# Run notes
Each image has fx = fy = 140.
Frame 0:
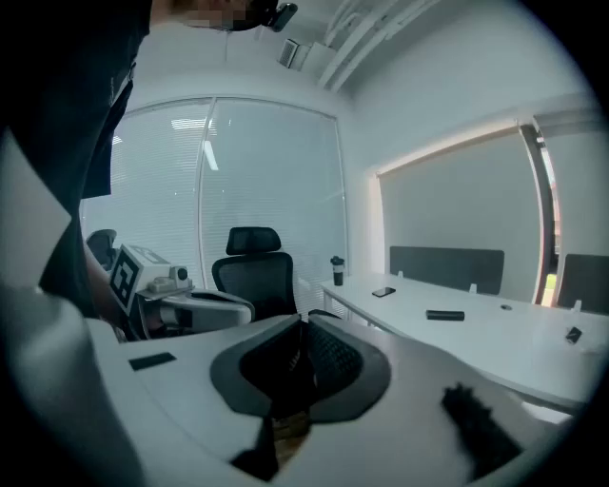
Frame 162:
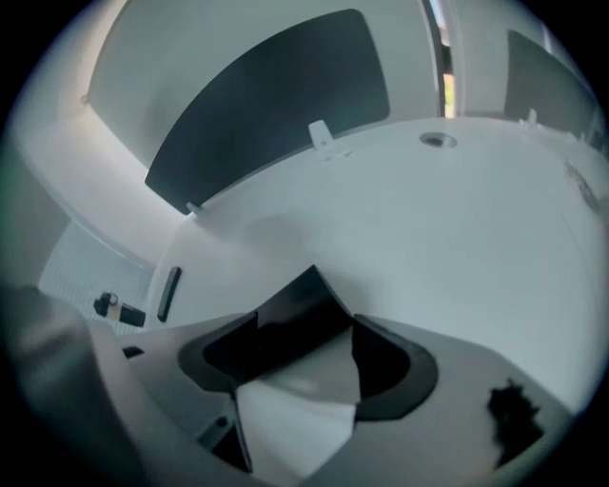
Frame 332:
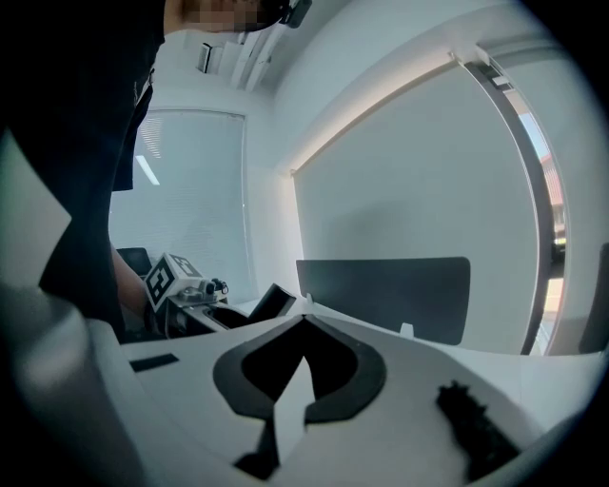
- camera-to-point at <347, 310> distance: 21.6 inches.
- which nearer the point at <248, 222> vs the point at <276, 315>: The point at <276, 315>.
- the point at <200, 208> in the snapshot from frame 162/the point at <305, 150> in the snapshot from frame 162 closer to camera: The point at <305, 150> in the snapshot from frame 162.
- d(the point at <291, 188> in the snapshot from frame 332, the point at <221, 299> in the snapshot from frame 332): 38.6 inches.
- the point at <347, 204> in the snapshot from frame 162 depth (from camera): 6.8 inches.
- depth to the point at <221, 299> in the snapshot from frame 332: 26.7 inches.
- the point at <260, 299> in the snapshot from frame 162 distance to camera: 6.1 inches.
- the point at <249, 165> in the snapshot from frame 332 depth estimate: 40.9 inches.
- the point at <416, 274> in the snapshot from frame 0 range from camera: 34.6 inches.
